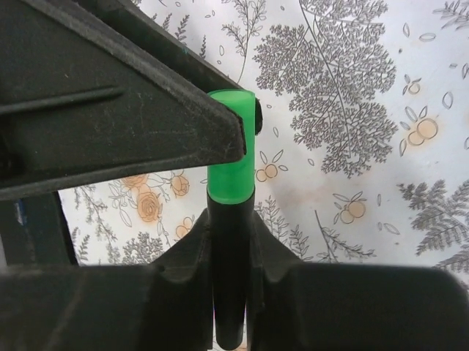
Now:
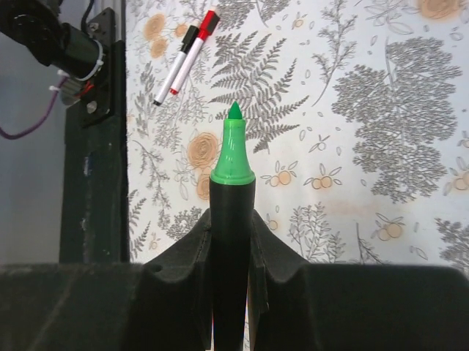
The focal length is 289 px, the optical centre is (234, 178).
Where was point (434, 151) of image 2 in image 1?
[378, 107]
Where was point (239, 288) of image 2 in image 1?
on the gripper
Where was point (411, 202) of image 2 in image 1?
[367, 173]
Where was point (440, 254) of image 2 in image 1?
[412, 224]
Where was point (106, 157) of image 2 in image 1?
[38, 198]
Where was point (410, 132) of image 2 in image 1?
[347, 91]
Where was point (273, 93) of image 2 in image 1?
hidden
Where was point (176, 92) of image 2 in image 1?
hidden
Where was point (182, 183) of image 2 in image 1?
[122, 208]
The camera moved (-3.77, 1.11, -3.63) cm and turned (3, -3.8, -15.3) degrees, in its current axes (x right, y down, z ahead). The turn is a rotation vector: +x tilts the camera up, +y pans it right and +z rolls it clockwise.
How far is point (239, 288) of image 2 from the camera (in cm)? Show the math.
Same point in image 1: it moves with the camera, so can't triangulate
Estimated depth ≈ 10.9 cm
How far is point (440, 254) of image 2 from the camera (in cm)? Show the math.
Same point in image 1: (412, 224)
Lens distortion: small
Corrected for the turn = (412, 224) rotated by (-3, 3.8, 15.3) degrees = (420, 293)
Shift in y = 293 − 254 = 39 px
Pixels from centre = 293 − 178 = 115 px
Depth = (focal length × move down − pixels from centre × move ahead) ÷ shift = (289 × 1.11 − 115 × (-3.63)) ÷ 39 = (320.79 − (-417.45)) ÷ 39 = 738.24 ÷ 39 = 18.9 cm
